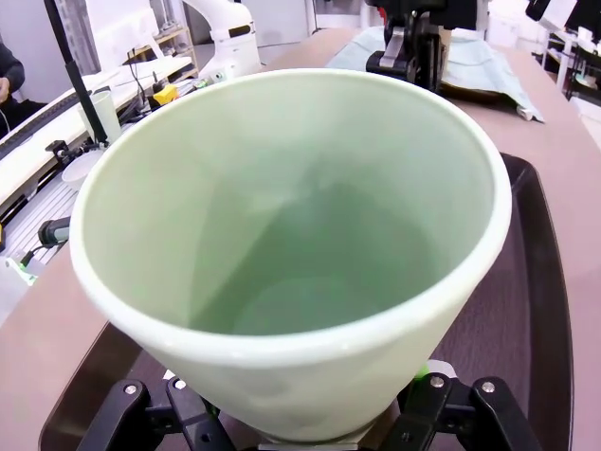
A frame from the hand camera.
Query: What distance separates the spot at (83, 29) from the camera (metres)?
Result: I'd estimate 2.162 metres.
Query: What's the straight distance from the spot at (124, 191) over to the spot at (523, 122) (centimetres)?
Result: Looks like 50.3 centimetres.
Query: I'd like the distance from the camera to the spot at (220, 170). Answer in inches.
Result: I'd say 4.4 inches.
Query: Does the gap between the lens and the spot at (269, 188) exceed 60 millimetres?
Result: Yes
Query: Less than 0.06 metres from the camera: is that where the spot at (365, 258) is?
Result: No
